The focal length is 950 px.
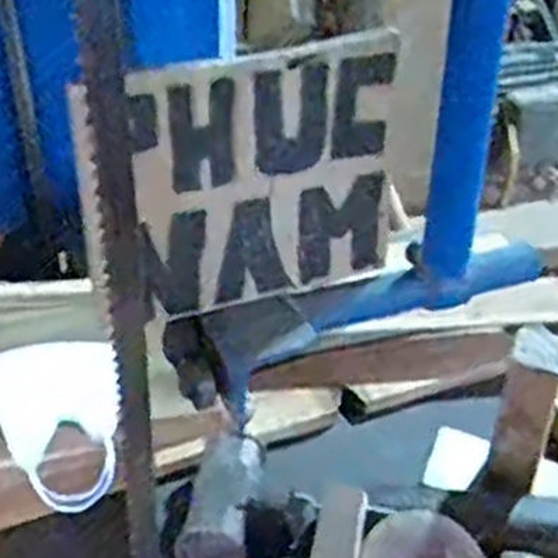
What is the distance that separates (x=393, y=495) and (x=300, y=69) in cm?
34.0

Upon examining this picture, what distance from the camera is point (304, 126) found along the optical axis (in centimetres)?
50.8

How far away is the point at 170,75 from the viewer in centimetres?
46.9

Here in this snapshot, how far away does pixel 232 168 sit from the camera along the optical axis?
50.4 centimetres

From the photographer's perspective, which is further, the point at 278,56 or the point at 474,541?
the point at 474,541

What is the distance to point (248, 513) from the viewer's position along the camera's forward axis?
68.6cm

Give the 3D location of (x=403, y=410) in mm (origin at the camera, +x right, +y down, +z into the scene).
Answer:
(105, 110, 809)

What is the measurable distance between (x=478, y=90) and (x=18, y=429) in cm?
39.2

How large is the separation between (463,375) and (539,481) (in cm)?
11.2

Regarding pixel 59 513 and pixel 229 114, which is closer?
pixel 229 114

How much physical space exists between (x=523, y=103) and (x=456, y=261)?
1.155 metres

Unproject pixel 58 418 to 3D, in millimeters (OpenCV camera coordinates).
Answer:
(-158, 99, 683)

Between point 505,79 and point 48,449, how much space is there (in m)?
1.202

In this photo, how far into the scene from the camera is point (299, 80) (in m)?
0.492

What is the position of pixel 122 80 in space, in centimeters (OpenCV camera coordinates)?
(-7.7, -9.7, 46.2)

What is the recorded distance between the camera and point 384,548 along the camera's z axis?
2.150 feet

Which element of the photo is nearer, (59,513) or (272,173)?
(272,173)

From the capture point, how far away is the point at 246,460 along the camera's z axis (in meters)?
0.727

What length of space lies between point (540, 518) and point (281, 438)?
211mm

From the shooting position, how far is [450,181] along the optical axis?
0.564 meters

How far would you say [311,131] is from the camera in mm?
511
